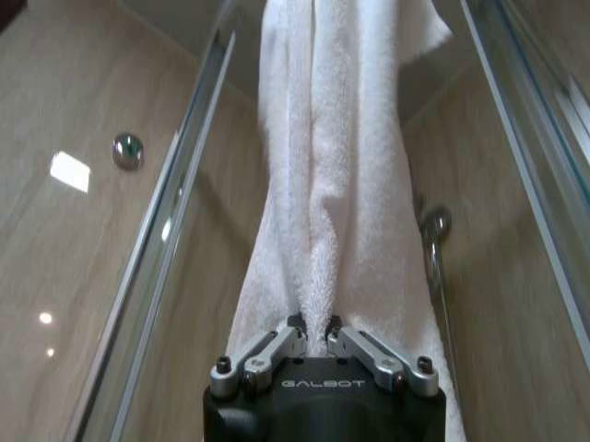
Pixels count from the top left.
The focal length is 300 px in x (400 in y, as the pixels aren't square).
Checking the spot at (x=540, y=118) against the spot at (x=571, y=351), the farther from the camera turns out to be the spot at (x=571, y=351).
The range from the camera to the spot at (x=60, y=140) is 0.875 meters.
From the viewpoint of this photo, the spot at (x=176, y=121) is 1.124 meters away.
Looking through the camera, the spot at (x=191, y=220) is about 1.003 meters away.
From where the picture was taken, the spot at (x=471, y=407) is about 0.813 meters away.
